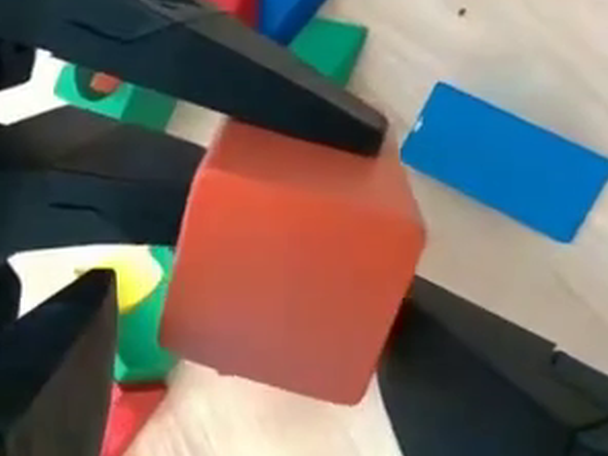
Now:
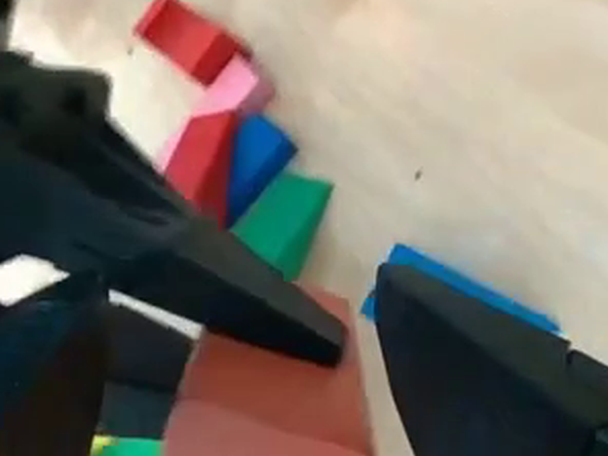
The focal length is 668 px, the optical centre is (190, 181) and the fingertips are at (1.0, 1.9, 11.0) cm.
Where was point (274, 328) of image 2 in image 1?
[302, 110]
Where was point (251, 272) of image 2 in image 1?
[277, 55]
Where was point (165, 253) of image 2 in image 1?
[177, 26]
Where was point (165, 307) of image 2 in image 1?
[179, 96]
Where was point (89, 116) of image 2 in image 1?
out of view
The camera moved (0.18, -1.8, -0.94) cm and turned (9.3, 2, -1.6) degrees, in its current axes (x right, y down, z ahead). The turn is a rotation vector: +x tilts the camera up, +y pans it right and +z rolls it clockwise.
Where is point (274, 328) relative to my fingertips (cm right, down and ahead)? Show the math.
In image 1: (302, 110)
Lens distortion: small
Corrected for the turn = (302, 110) rotated by (-9.3, -2, 1.6) degrees = (278, 222)
Disparity in y = 222 - 328 = -106 px
Pixels from centre = 222 - 181 = 41 px
Depth = (focal length · move down - pixels from centre · move ahead) / disparity = (668 · (-1.8) - 41 · (-0.94)) / (-106) = (-1202.4 - (-38.54)) / (-106) = -1163.86 / (-106) = 11.0 cm
Right of the camera = (x - centre x) · depth / focal length = (274 - 190) · 11.0 / 668 = 1.4 cm
Down from the camera = (y - centre y) · depth / focal length = (328 - 181) · 11.0 / 668 = 2.4 cm
From the fingertips = (right, down, depth) - fingertips = (1.4, 2.4, 11.0) - (1.0, 1.9, 11.0) = (0.4, 0.5, 0.0) cm
Between the fingers? yes
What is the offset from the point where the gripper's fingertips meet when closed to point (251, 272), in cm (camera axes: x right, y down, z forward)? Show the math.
In image 1: (277, 55)
Lens distortion: small
Corrected for the turn = (277, 55) rotated by (-9.3, -2, 1.6) degrees = (254, 167)
Disparity in y = 167 - 272 = -105 px
Pixels from centre = 167 - 181 = -14 px
Depth = (focal length · move down - pixels from centre · move ahead) / disparity = (668 · (-1.8) - (-14) · (-0.94)) / (-105) = (-1202.4 - 13.16) / (-105) = -1215.56 / (-105) = 11.6 cm
Right of the camera = (x - centre x) · depth / focal length = (251 - 190) · 11.6 / 668 = 1.1 cm
Down from the camera = (y - centre y) · depth / focal length = (272 - 181) · 11.6 / 668 = 1.6 cm
From the fingertips = (right, down, depth) - fingertips = (1.1, 1.6, 11.6) - (1.0, 1.9, 11.0) = (0.1, -0.3, 0.6) cm
Between the fingers? maybe
